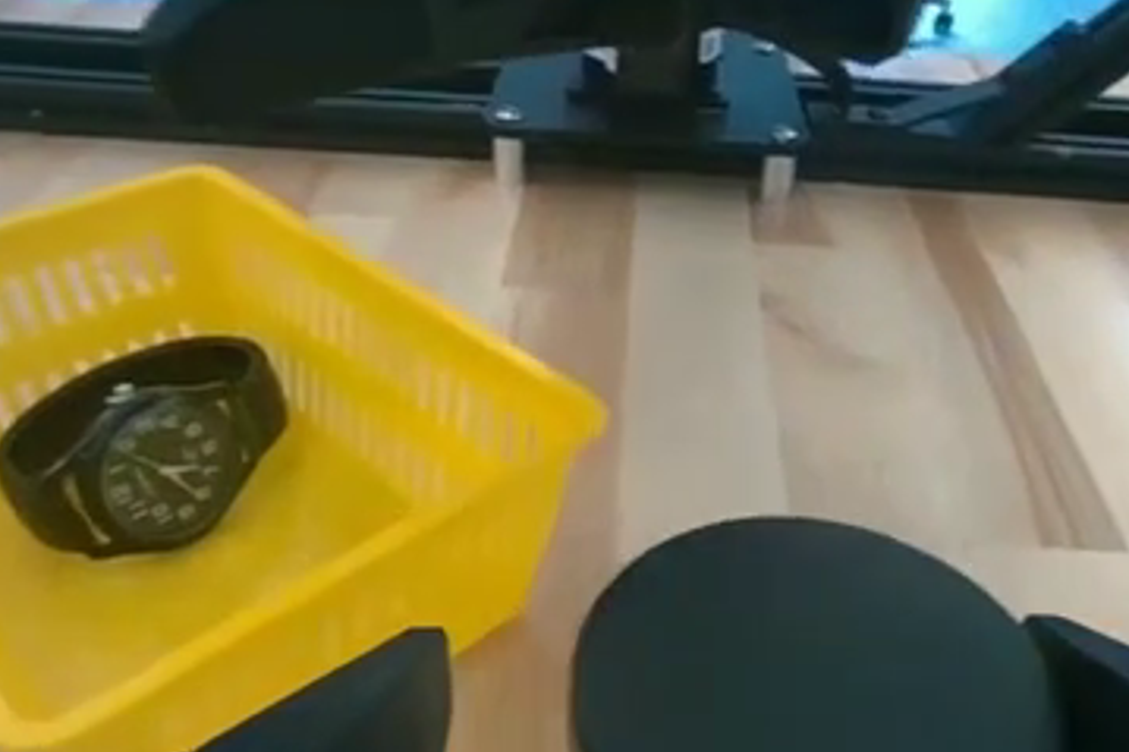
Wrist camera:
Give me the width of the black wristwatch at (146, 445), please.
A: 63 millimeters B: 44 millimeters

A: 63 millimeters

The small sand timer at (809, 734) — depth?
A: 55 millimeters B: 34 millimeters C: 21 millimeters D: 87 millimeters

D: 87 millimeters

